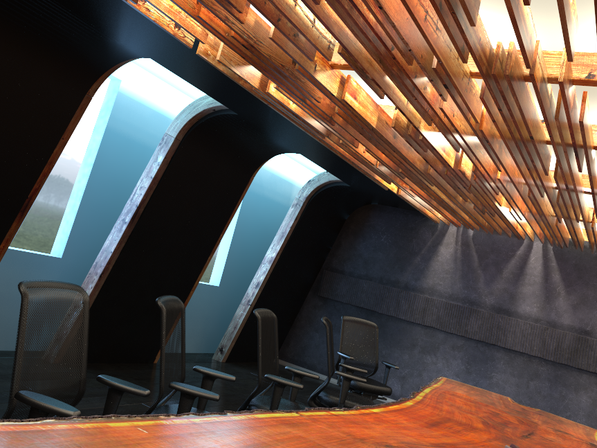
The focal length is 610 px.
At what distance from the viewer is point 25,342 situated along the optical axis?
2823 mm

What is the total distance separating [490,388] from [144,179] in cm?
605

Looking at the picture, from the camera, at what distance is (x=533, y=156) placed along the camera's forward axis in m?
4.91

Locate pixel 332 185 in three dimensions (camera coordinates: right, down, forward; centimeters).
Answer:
(53, -60, 954)

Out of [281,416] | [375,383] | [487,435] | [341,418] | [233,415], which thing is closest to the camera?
[233,415]

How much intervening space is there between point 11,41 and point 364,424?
3.84 m

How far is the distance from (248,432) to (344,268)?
26.1 feet

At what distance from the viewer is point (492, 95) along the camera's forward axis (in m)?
3.71

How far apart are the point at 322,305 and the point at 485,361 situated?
2.84 metres

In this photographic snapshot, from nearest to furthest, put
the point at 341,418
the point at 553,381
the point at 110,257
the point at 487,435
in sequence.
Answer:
the point at 341,418 → the point at 487,435 → the point at 110,257 → the point at 553,381

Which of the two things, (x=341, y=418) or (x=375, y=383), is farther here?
(x=375, y=383)

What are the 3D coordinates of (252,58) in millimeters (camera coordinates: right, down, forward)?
(-325, -1149, 4128)

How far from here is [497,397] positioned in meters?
7.19

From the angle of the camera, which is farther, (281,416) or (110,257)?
(110,257)

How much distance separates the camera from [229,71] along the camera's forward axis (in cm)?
471

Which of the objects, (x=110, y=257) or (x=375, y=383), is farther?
(x=375, y=383)

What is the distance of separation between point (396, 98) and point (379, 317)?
661 cm

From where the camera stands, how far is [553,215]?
25.6 feet

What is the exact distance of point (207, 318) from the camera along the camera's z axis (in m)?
10.0

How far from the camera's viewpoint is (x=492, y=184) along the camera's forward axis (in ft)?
20.8

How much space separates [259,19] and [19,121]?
2497mm

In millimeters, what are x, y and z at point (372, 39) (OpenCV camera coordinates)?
(422, -1036, 3331)

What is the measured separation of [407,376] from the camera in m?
10.1
